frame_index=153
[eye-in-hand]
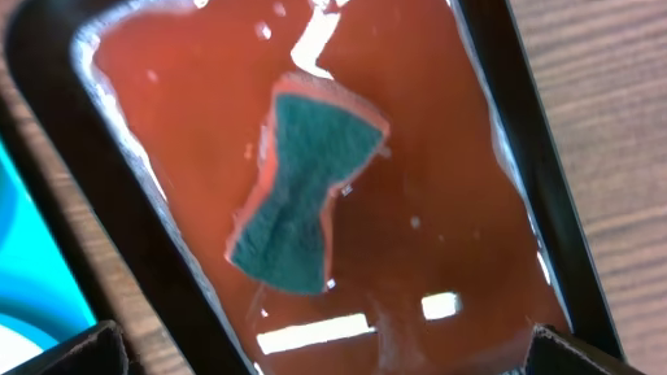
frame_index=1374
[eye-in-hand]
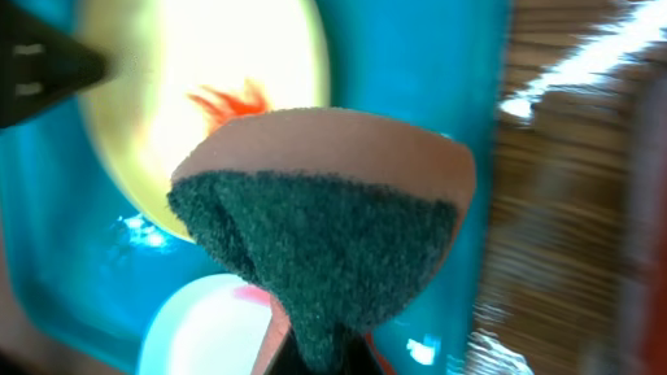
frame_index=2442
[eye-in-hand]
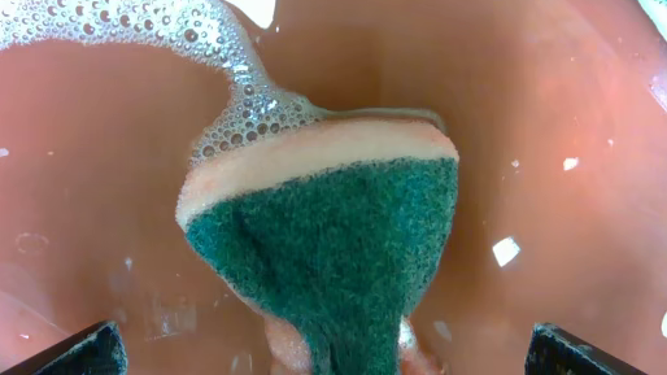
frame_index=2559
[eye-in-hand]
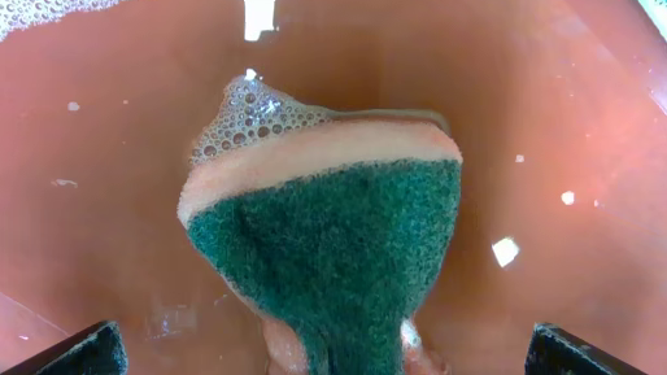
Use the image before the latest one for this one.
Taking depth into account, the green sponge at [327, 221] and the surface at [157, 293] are 5.2 centimeters apart.
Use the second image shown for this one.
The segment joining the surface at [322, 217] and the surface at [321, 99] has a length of 15.2 centimeters.
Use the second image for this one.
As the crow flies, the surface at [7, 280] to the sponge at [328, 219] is 49.3 centimeters.
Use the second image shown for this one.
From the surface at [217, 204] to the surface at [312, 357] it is 3.3 centimeters.
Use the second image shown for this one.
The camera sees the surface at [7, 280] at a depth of 42.2 centimeters.
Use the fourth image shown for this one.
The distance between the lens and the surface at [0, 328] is 9.8 centimeters.
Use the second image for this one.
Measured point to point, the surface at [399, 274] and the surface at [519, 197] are 13.3 centimeters apart.
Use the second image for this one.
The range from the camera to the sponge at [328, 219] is 7.3 centimeters.
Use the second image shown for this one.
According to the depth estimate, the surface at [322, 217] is 7.3 centimeters from the camera.
